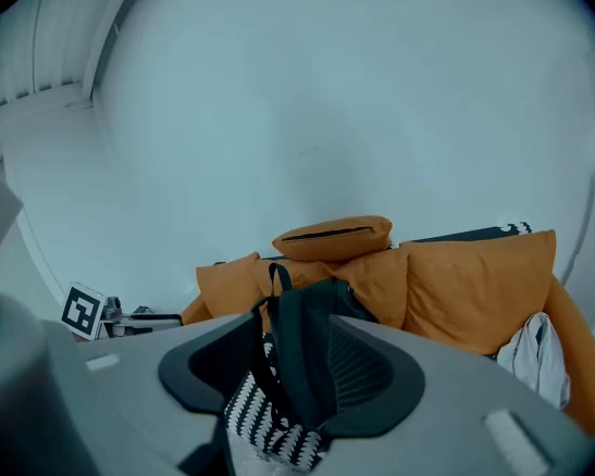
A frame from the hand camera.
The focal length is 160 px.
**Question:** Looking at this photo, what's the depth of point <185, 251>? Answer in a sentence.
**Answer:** In this image, the depth of point <185, 251> is roughly 100.6cm.

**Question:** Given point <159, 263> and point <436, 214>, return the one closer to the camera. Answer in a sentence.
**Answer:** For point <159, 263> versus point <436, 214>, closer to the camera is point <436, 214>.

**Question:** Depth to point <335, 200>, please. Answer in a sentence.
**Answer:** Along the camera's viewing axis, point <335, 200> is 52.7cm out.

